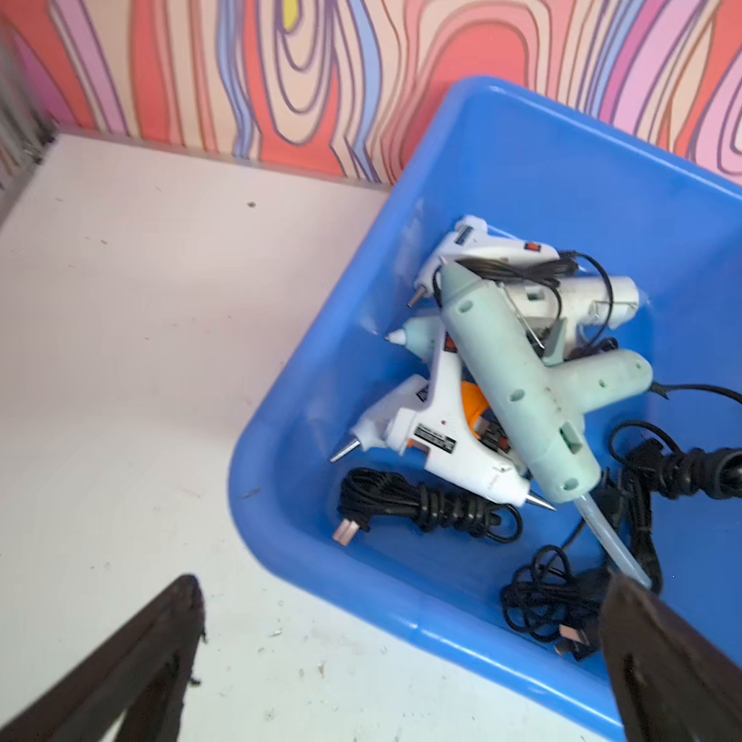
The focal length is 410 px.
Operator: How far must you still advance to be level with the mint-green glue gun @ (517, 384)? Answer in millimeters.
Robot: 165 millimeters
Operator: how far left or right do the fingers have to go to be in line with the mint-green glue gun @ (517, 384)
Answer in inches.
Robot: right by 2.9 inches
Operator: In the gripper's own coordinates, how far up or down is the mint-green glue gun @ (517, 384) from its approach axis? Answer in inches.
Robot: down by 1.6 inches
